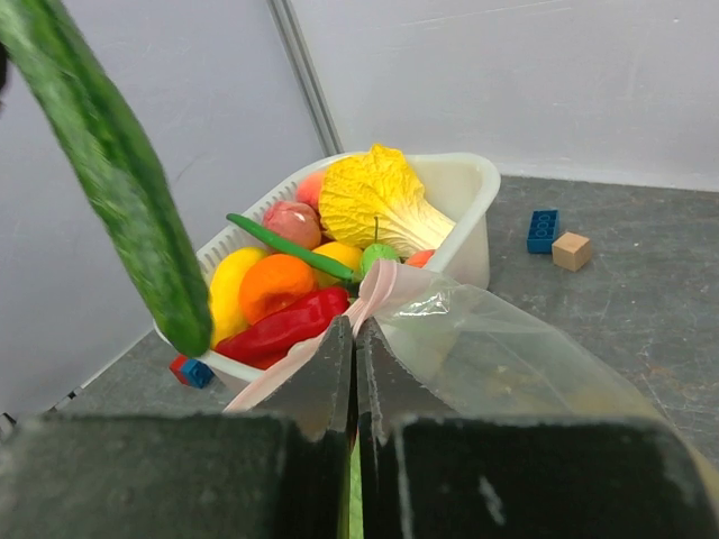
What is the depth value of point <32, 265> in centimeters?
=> Roughly 66.8 cm.
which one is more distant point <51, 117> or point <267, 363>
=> Point <267, 363> is farther.
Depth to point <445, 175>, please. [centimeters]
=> It's 55.8 cm away.
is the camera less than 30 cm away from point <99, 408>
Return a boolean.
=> false
